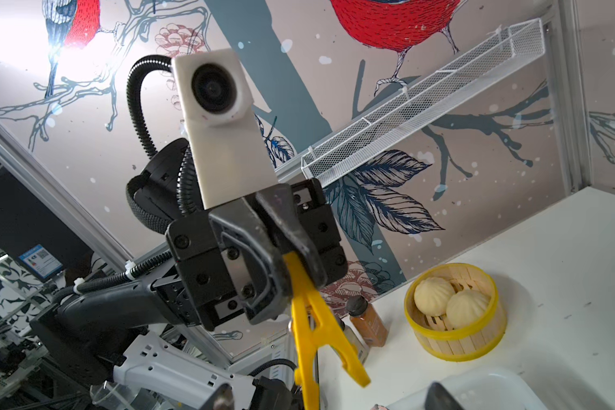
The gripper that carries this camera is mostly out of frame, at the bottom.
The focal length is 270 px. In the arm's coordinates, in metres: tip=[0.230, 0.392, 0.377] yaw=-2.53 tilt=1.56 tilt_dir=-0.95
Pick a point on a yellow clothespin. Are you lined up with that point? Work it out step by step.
Yellow clothespin: at (316, 332)
Spot straight below the gripper: below the image
Error right in the image ≈ 0.003 m
Error up in the image ≈ 0.014 m
Image right, in the arm's axes = (cos(yaw), sin(yaw)) = (cos(-2.53), sin(-2.53)) = (-0.819, -0.574)
Image up, in the arm's axes = (-sin(yaw), cos(yaw)) = (0.574, -0.819)
Move = error right × image right + error up × image up = 0.003 × (-0.819, -0.574) + 0.014 × (0.574, -0.819) = (0.006, -0.013) m
Target = tip + move = (0.230, 0.392) + (0.006, -0.013) = (0.236, 0.379) m
Length of the move = √(0.006² + (-0.013)²) = 0.014 m
Lined up (within 0.02 m)? 0.014 < 0.02, so yes
